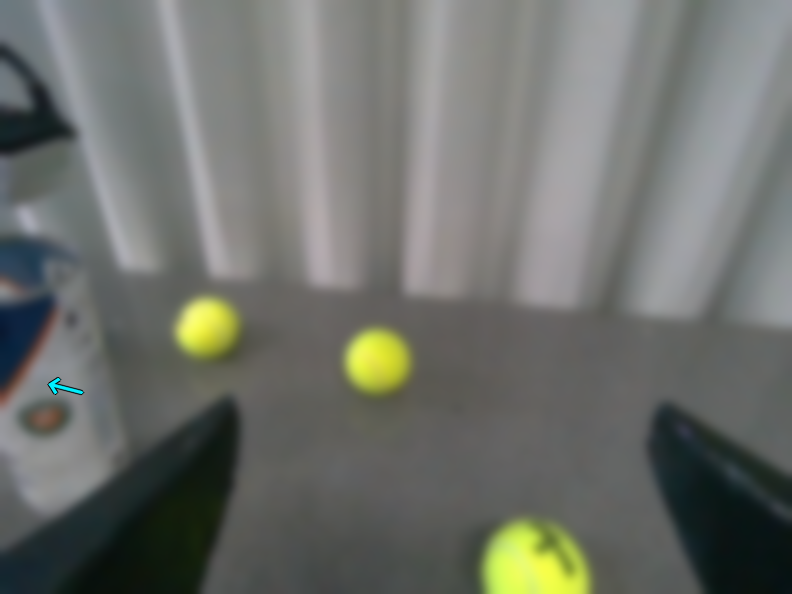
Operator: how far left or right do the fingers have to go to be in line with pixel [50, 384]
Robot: Left 228 mm
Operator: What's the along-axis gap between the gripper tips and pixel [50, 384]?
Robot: Approximately 165 mm
